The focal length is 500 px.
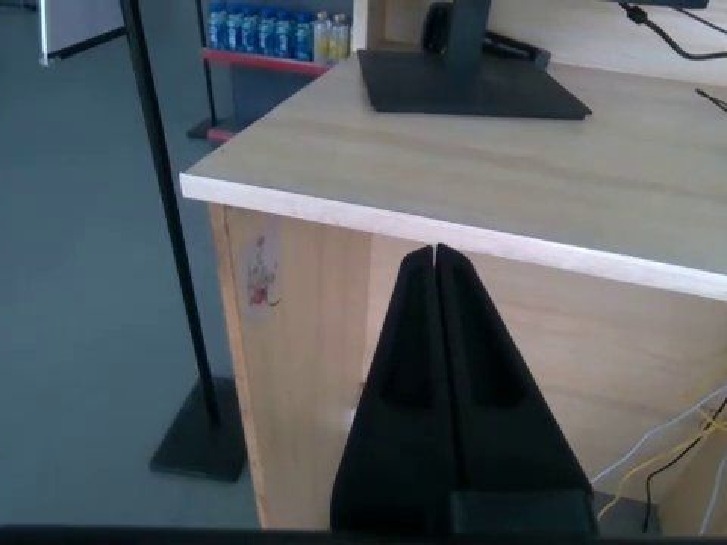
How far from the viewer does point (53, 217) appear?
1.809m

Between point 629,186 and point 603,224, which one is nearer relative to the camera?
point 603,224

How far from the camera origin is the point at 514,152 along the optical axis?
1.312ft

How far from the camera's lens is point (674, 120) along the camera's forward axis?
1.670 feet

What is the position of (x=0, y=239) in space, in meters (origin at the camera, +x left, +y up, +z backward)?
(1.220, 0.109, -1.726)

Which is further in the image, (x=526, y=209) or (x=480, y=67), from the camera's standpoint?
(x=480, y=67)

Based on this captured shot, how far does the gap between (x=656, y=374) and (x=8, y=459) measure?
1.440 meters

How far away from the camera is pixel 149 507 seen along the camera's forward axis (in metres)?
1.065

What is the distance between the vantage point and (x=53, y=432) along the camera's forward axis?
47.46 inches

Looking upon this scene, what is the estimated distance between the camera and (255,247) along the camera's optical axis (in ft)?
1.405

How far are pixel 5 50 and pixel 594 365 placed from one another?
3.446m

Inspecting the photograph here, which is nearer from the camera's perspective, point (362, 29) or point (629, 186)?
point (629, 186)

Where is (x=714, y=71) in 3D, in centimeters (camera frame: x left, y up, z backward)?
(-47.7, 27.4, -62.8)

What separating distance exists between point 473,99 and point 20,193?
6.558 ft

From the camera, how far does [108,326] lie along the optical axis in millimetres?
1442

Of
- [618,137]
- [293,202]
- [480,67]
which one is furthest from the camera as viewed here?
[480,67]

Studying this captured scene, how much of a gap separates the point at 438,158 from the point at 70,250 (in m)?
1.660

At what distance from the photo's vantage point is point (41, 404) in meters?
1.260

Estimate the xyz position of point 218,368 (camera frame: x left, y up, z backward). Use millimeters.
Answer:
(395, -267, -1370)

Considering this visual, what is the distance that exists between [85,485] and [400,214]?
1.162 metres

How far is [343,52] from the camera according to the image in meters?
1.361

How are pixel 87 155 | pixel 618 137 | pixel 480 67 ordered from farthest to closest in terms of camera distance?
pixel 87 155
pixel 480 67
pixel 618 137

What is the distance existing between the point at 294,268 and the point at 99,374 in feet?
3.398
